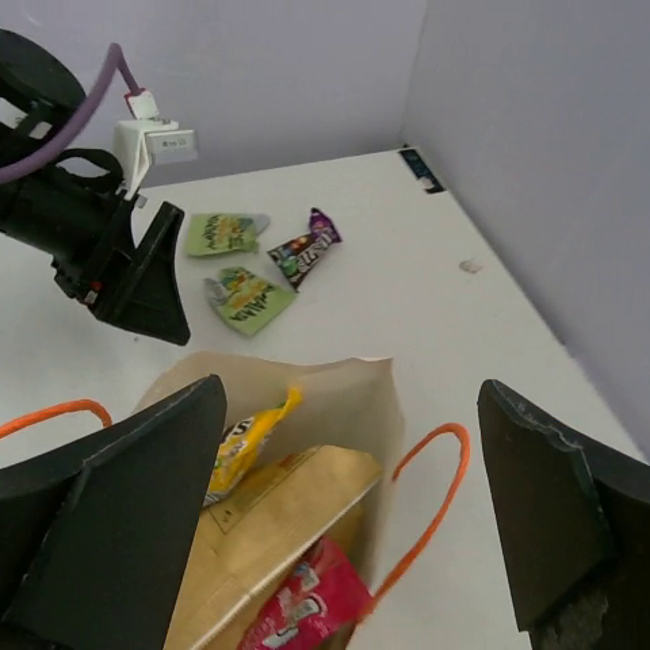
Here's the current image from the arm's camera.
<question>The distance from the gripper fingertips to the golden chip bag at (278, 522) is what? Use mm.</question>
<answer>169 mm away.</answer>
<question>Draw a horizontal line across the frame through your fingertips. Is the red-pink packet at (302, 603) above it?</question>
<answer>No.</answer>
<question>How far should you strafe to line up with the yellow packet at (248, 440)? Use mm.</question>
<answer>65 mm left to line up with the yellow packet at (248, 440).</answer>
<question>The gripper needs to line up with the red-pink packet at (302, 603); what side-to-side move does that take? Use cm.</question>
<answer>2.6 cm left to line up with the red-pink packet at (302, 603).</answer>
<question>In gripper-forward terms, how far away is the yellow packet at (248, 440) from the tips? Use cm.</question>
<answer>6.1 cm along the approach axis.</answer>
